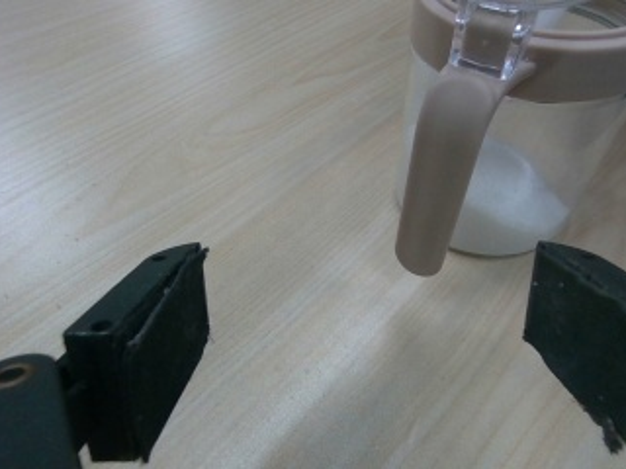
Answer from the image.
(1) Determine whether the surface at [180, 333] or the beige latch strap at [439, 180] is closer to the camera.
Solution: The surface at [180, 333]
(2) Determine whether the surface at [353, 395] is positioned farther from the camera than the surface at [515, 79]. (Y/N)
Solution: Y
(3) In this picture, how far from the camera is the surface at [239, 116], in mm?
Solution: ~258mm
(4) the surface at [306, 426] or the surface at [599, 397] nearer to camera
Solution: The surface at [599, 397]
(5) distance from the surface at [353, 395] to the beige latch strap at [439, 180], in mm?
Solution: ~80mm
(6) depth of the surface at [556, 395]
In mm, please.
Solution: ~141mm
